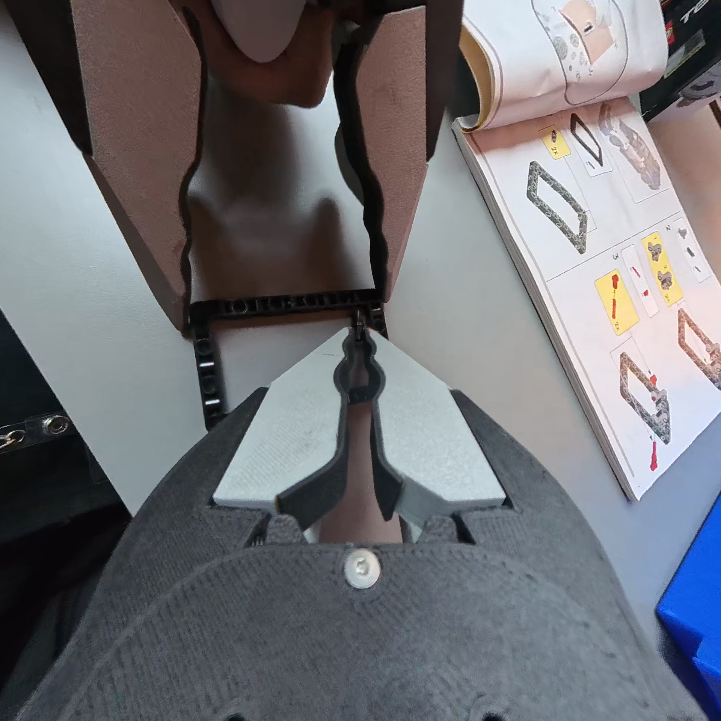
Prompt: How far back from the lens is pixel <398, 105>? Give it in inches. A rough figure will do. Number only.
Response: 4

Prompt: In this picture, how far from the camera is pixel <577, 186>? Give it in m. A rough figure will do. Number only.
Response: 0.22

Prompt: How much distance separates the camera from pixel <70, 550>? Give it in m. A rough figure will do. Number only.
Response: 0.17

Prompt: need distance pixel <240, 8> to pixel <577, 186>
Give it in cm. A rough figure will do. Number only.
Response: 23

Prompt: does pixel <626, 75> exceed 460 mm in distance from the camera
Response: No

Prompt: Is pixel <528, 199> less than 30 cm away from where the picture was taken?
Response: Yes

